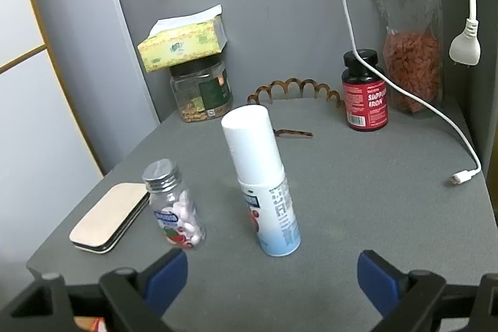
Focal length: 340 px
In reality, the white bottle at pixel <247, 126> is 33 millimeters wide.
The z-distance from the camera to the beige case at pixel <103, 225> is 331 millimeters.
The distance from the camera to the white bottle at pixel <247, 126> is 210 millimeters.
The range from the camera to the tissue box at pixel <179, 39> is 470 millimeters.
